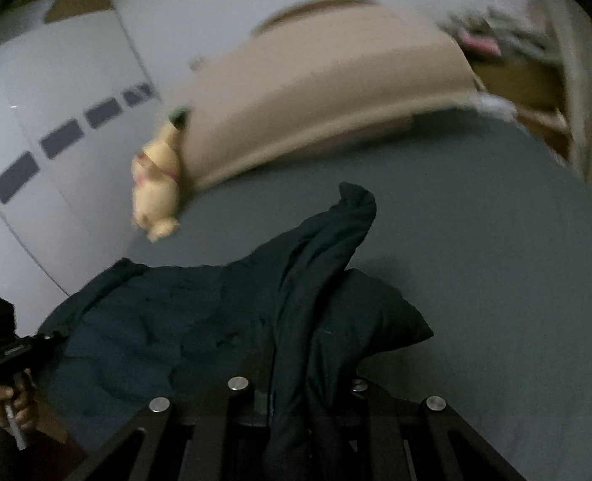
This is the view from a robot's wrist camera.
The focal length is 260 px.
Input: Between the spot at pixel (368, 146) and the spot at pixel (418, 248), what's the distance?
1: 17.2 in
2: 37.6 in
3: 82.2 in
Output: 1
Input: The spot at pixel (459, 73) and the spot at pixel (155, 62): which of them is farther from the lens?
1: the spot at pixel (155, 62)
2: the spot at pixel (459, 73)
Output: 1
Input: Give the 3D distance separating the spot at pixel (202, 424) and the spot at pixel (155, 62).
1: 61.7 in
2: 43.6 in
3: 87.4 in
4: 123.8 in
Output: 3
